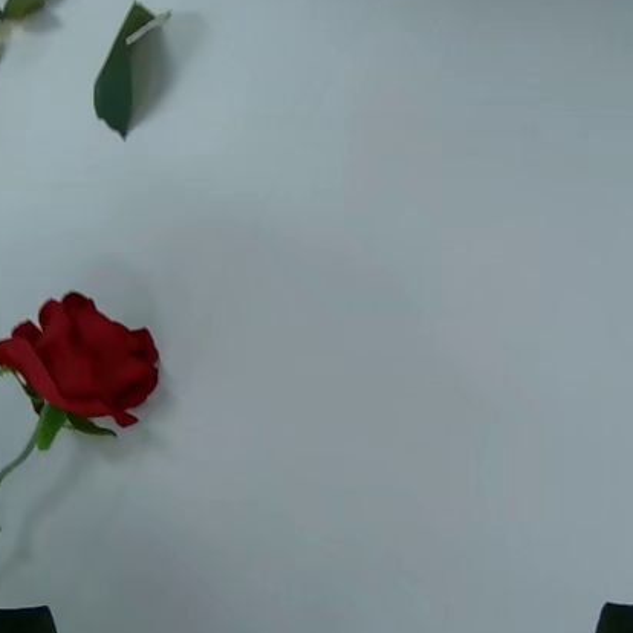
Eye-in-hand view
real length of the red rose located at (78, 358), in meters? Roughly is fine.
close to 0.09 meters
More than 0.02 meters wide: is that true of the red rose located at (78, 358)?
Yes.
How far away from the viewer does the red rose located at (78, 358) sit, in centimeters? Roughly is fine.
Looks like 33 centimeters.
